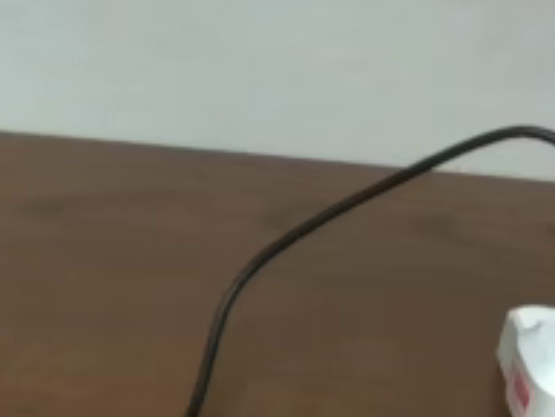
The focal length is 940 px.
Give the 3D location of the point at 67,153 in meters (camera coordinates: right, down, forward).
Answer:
(-0.135, -0.034, 0.599)

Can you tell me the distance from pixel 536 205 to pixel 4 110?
34.8 cm

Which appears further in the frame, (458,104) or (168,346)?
(458,104)

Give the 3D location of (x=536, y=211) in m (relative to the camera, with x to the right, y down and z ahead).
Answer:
(0.158, 0.003, 0.582)

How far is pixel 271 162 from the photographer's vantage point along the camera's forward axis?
0.62 meters

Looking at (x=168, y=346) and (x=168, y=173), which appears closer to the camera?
(x=168, y=346)

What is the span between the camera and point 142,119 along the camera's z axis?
24.33 inches

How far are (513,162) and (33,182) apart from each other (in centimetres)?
31.1

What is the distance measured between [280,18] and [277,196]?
11.1 cm

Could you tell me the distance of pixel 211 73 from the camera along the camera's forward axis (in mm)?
604

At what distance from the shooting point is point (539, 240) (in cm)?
54.9

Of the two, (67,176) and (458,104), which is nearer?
(67,176)

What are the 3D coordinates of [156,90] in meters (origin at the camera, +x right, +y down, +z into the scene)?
(-0.079, -0.075, 0.610)

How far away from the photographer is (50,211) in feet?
1.73

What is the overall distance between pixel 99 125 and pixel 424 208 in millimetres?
219

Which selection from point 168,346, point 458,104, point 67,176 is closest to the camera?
point 168,346

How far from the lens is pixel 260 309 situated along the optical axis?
0.45 meters

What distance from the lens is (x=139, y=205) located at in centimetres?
54.4

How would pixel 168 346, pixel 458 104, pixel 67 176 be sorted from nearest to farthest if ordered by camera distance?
pixel 168 346, pixel 67 176, pixel 458 104

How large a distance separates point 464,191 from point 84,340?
0.28 m

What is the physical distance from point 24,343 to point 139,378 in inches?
2.29

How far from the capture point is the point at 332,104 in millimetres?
614

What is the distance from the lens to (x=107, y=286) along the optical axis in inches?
18.16
